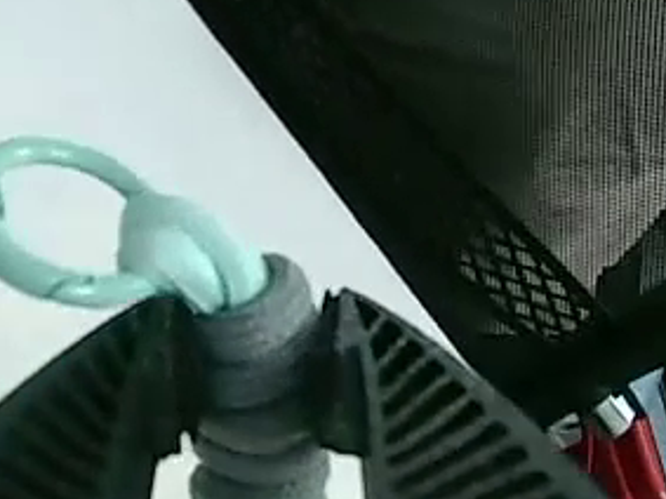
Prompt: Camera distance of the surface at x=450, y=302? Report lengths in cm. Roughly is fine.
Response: The surface at x=450, y=302 sits about 91 cm away.

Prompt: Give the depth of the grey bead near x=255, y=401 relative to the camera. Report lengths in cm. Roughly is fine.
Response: The grey bead near x=255, y=401 sits about 13 cm away.

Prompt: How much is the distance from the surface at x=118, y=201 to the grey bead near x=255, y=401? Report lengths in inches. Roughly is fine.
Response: ~12 in

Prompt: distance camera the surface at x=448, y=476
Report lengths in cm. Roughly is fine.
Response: Around 10 cm.

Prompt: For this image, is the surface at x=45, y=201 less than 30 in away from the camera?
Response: yes

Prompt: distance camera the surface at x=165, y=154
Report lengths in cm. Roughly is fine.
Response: Maybe 47 cm.

